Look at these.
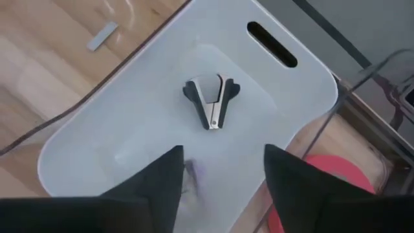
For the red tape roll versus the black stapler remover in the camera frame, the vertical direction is down.
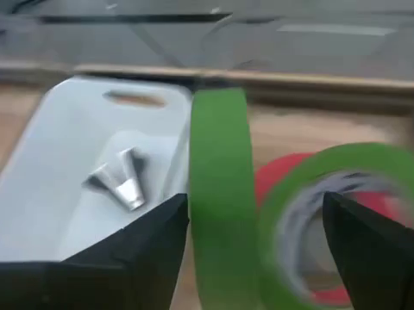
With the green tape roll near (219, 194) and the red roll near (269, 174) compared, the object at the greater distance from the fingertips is the red roll.
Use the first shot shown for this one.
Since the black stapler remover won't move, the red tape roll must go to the left in the image to meet it.
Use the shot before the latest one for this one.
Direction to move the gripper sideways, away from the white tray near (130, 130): right.
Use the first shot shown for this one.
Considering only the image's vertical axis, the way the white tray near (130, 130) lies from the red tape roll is up.
